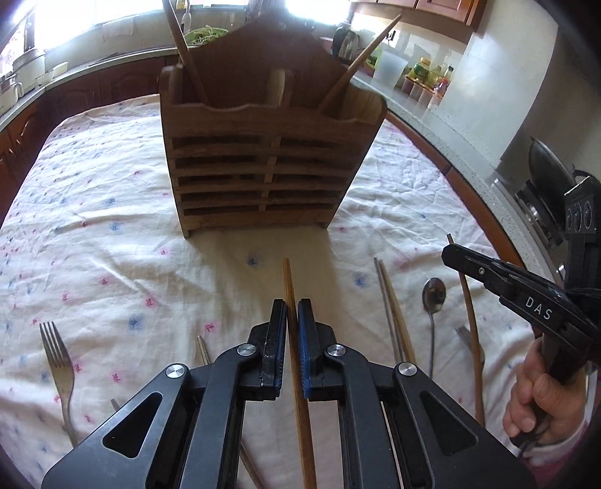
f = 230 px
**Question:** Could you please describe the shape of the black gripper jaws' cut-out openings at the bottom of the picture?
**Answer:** The cut-out openings are roughly triangular.

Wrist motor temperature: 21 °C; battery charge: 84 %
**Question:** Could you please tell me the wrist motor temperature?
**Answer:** 21 °C

**Question:** For this image, determine the depth of the spoon at (433, 297).
**Answer:** roughly 19.6 cm

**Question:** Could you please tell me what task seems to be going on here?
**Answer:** The gripper seems to be picking up chopsticks from the table, perhaps to put them in the wooden holder.

**Question:** Which one's further back, the spot at (424, 93) or the spot at (161, 301)?
**Answer:** the spot at (424, 93)

**Question:** For this photo, is the spot at (373, 121) or the spot at (305, 246) closer to the camera?
**Answer:** the spot at (373, 121)

**Question:** From this vantage point, how far off is the spot at (428, 422)?
**Answer:** roughly 3.8 cm

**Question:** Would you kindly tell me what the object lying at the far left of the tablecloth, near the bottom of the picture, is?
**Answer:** A metal fork.

